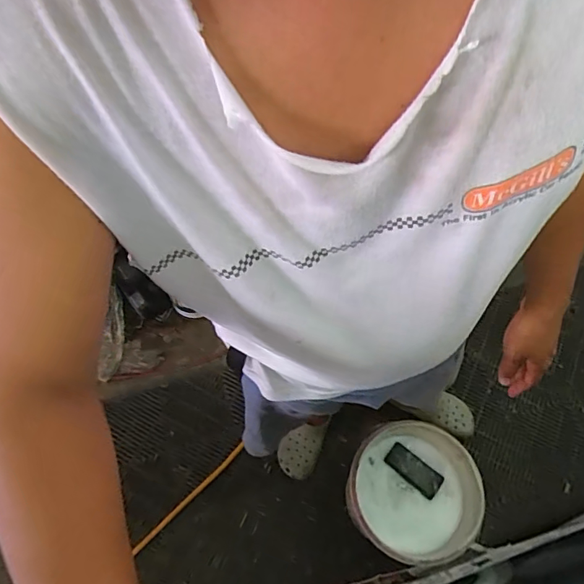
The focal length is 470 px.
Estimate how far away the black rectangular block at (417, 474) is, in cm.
118.1
